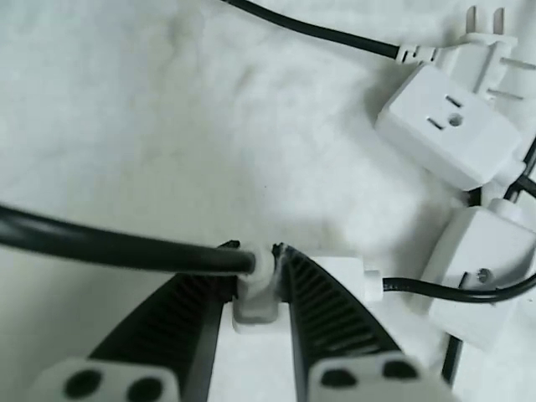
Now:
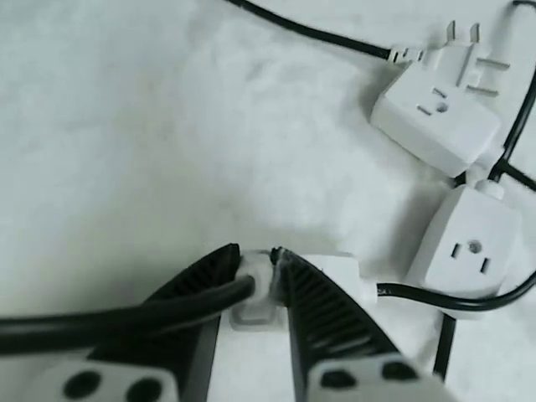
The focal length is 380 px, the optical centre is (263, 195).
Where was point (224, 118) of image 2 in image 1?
[216, 137]
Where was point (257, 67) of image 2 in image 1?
[249, 74]
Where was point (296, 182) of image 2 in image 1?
[296, 204]
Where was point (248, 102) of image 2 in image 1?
[241, 117]
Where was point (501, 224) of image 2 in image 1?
[514, 250]
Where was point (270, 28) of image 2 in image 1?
[263, 25]
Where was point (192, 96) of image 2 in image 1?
[180, 114]
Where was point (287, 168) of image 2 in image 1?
[286, 190]
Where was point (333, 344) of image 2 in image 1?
on the gripper
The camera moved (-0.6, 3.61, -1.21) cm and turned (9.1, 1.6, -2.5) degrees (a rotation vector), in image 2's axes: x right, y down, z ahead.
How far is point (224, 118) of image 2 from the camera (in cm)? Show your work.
Same point in image 1: (216, 137)
Lens distortion: small
Without the rotation = (216, 137) rotated by (-9.1, -1.6, 2.5) degrees = (207, 195)
Disparity in y = 195 − 118 = 77 px
Pixels from centre = 195 − 195 = 0 px
Depth = (focal length × move down − pixels from centre × move ahead) / disparity = (380 × 3.61 − 0 × (-1.21)) / 77 = (1371.8 − 0) / 77 = 1371.8 / 77 = 17.8 cm
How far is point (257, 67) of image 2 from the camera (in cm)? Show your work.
Same point in image 1: (249, 74)
Lens distortion: small
Without the rotation = (249, 74) rotated by (-9.1, -1.6, 2.5) degrees = (243, 137)
Disparity in y = 137 − 67 = 70 px
Pixels from centre = 137 − 195 = -58 px
Depth = (focal length × move down − pixels from centre × move ahead) / disparity = (380 × 3.61 − (-58) × (-1.21)) / 70 = (1371.8 − 70.18) / 70 = 1301.62 / 70 = 18.6 cm
